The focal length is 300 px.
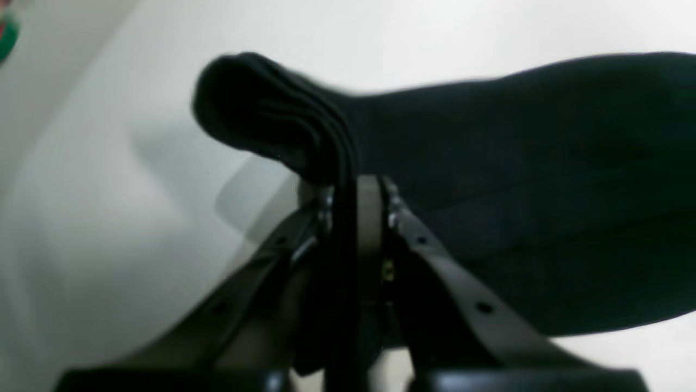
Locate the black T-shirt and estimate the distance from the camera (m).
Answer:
(516, 179), 0.181 m

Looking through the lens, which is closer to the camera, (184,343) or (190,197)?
(184,343)

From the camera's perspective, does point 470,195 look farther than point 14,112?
No

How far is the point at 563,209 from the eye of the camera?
0.584ft

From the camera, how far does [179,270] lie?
0.22 metres

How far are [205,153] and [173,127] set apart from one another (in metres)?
0.04

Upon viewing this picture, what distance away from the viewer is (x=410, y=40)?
236 millimetres

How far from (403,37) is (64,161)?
29.8cm

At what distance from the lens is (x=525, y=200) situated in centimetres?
17.9

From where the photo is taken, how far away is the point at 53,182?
24.0 centimetres

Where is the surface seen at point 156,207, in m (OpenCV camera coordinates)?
(-0.156, 0.006, 0.232)

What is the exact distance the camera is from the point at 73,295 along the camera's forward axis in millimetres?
222

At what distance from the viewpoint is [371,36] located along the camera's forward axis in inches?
9.44

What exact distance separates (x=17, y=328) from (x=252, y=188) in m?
0.21

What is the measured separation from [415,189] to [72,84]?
12.23 inches

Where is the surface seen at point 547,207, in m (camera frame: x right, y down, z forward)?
(0.118, 0.005, 0.178)

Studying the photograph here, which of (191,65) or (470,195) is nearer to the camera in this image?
(470,195)

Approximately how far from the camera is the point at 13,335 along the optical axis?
0.22 m
